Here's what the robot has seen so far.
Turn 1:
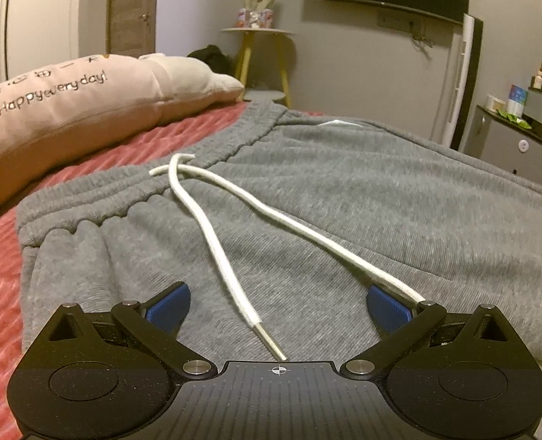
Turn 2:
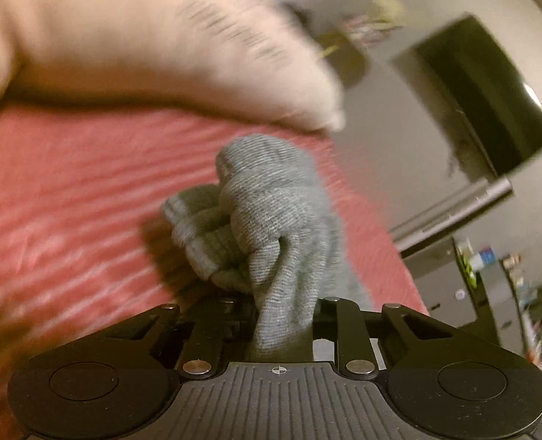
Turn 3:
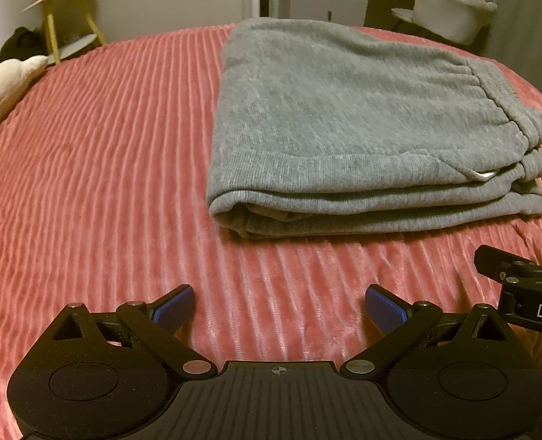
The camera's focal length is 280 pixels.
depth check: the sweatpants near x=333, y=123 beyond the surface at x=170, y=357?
yes

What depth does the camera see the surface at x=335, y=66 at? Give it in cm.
It's 24.0 centimetres away.

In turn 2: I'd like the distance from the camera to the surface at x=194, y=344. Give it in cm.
7.1 centimetres, roughly.

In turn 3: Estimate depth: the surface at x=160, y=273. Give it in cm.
I'd say 17.7 centimetres.

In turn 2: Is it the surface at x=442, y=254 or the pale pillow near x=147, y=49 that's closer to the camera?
Going with the pale pillow near x=147, y=49.

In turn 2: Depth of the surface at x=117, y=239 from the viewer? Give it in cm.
I'd estimate 15.5 centimetres.

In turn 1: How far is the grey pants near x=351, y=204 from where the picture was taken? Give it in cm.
I'd say 18.0 centimetres.

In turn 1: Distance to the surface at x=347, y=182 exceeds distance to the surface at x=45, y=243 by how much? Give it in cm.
That's about 6.3 centimetres.

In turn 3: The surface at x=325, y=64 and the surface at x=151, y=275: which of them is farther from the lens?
That's the surface at x=325, y=64.

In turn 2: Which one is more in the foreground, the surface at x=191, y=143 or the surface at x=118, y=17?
The surface at x=118, y=17 is the nearer one.

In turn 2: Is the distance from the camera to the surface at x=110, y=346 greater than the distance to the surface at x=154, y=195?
no

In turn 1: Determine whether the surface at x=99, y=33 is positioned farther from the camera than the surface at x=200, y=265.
yes

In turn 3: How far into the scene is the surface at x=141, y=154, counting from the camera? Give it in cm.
Estimated at 24.1 centimetres.

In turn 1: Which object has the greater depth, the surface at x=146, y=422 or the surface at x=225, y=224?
The surface at x=225, y=224 sits farther back.

